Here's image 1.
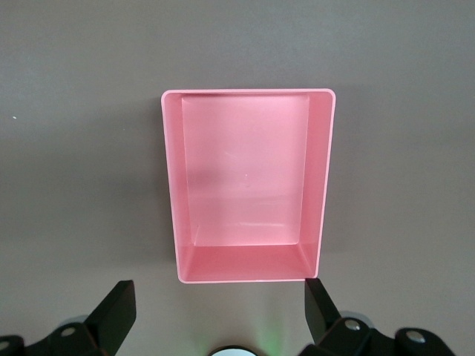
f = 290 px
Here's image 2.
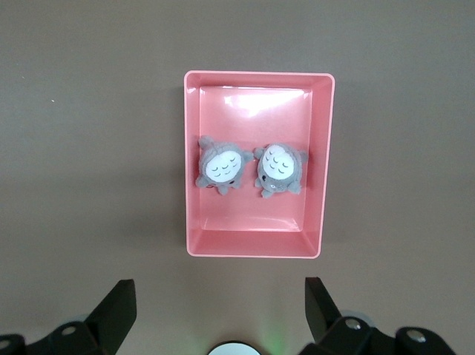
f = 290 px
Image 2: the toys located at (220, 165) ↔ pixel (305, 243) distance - 9.1 inches
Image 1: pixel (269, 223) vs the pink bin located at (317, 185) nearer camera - The pink bin located at (317, 185)
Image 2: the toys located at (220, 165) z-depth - 20.2 inches
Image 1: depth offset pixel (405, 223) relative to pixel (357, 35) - 4.6 inches
